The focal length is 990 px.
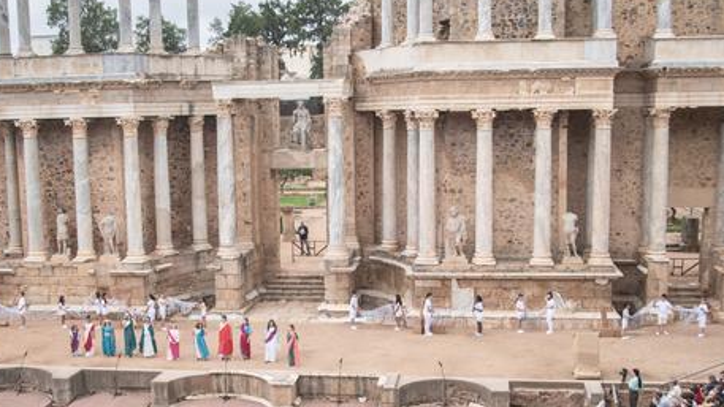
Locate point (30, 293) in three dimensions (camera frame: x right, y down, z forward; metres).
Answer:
(-11.00, 2.99, 32.42)

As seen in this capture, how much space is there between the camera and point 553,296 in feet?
94.2

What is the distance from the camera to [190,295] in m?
33.8

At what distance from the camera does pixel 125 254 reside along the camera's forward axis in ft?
107

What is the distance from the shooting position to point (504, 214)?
103 ft

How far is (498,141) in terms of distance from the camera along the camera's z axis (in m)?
31.1

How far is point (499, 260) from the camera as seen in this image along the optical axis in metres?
30.9

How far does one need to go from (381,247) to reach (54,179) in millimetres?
11535

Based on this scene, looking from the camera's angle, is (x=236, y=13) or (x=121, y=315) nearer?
(x=121, y=315)

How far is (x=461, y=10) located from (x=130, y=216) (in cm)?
1242

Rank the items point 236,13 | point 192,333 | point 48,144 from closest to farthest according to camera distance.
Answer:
1. point 192,333
2. point 48,144
3. point 236,13

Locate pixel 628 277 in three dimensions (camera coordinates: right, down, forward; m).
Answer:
(8.37, 2.36, 31.59)

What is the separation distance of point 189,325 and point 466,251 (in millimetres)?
8896

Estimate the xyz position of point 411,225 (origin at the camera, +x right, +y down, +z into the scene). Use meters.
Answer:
(1.55, 0.72, 31.70)

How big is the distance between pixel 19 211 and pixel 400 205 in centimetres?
1328

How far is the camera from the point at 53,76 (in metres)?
32.4

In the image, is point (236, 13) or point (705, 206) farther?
point (236, 13)

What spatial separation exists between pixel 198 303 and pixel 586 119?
44.2ft

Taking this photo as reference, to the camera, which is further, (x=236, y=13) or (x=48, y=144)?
(x=236, y=13)

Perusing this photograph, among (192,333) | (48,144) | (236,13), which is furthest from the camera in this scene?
(236,13)

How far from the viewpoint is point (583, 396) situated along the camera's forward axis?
22519 mm

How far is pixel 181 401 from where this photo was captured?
77.4 ft

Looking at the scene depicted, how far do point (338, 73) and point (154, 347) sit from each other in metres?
11.8
